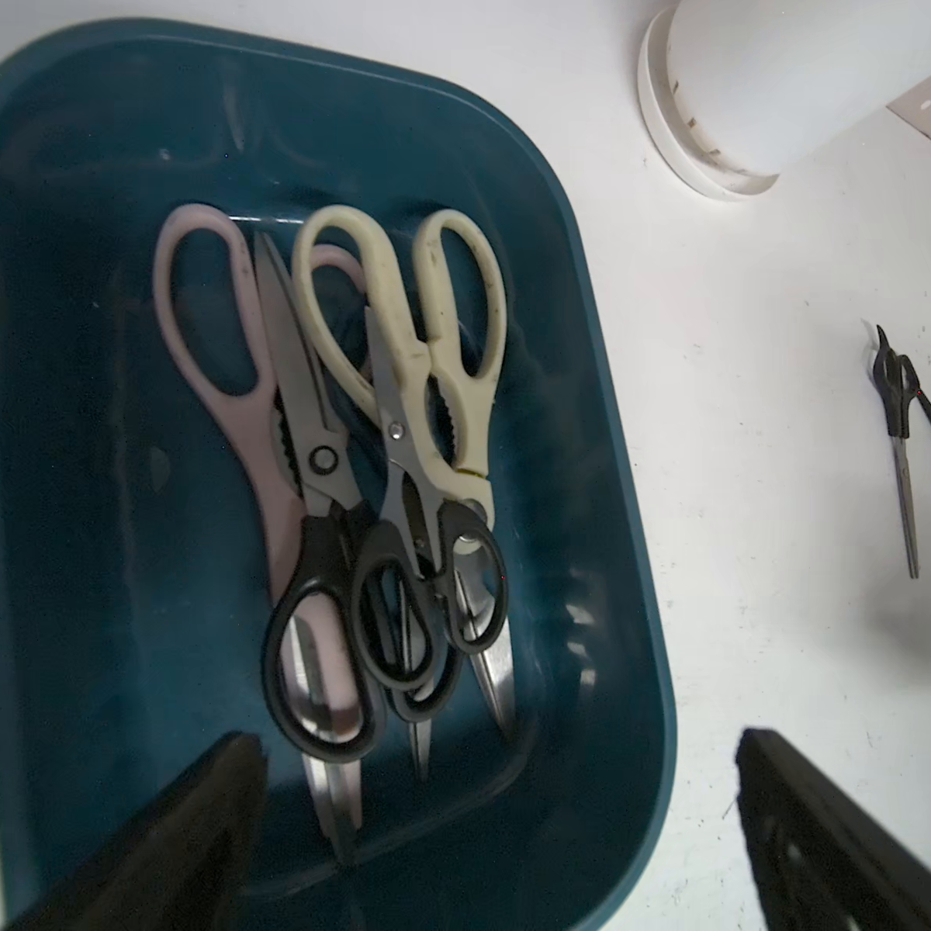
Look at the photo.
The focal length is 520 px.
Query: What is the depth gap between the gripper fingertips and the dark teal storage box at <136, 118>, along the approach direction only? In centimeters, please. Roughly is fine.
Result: 11 cm
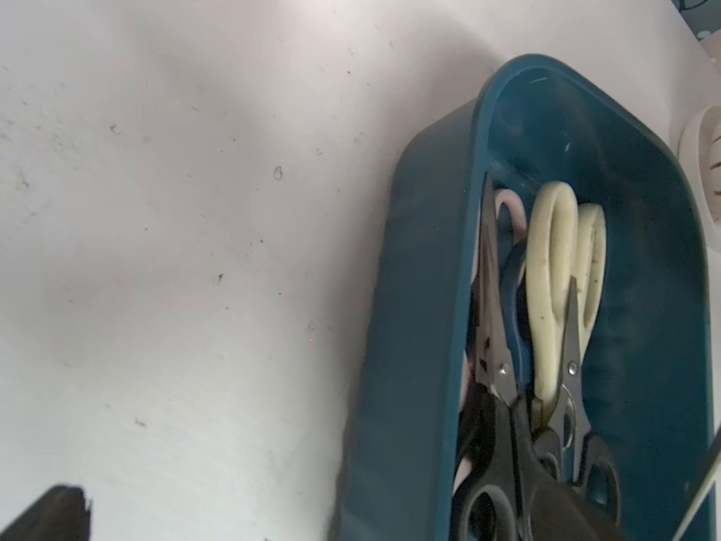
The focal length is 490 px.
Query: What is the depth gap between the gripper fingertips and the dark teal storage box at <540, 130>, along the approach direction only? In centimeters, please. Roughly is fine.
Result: 17 cm
